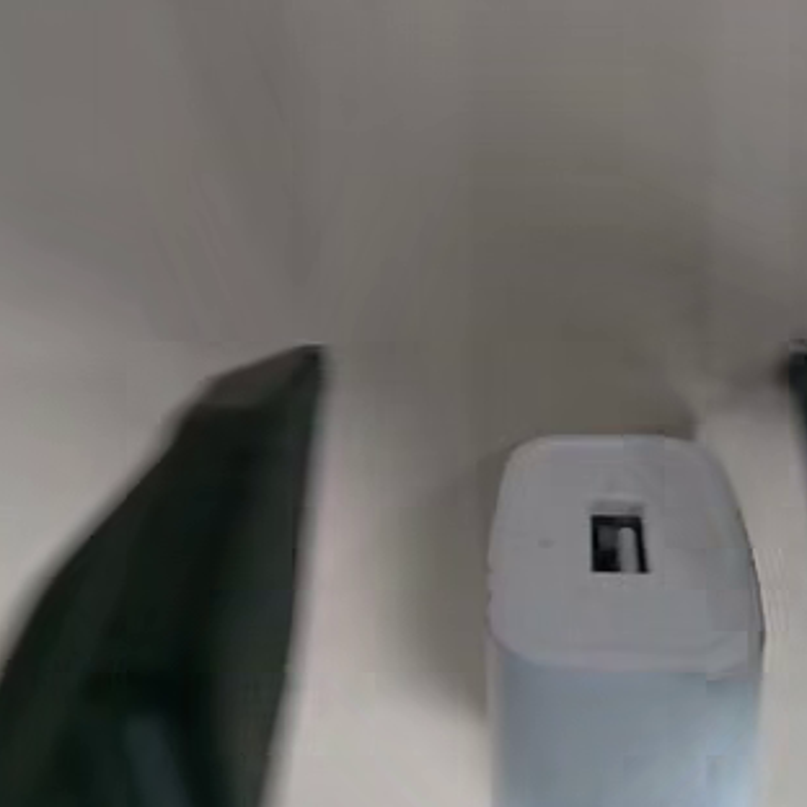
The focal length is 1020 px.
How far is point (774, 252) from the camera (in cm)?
10.5
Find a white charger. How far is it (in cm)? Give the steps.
Location: (624, 583)
Edge pixels: (490, 677), (761, 677)
Apparent size = 761 - 490 = 271 px
Physical size ≈ 2.3 cm
Depth = focal length × physical size / apparent size = 1020 × 2.3 / 271 = 8.7 cm
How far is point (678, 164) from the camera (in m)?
0.103
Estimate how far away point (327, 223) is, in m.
0.108
